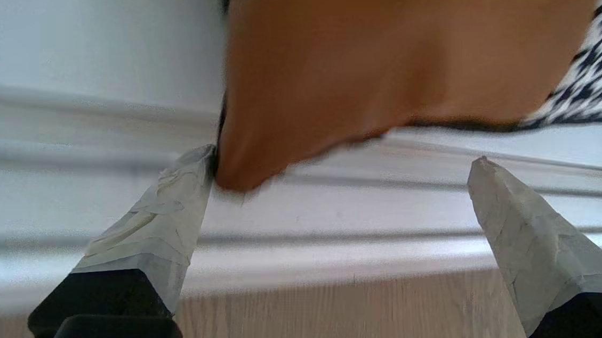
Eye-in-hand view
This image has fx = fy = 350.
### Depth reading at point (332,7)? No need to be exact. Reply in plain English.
Looks like 13 cm.

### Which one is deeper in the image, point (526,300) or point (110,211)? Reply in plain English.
I'd go with point (110,211).

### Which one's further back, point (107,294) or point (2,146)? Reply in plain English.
That would be point (2,146).

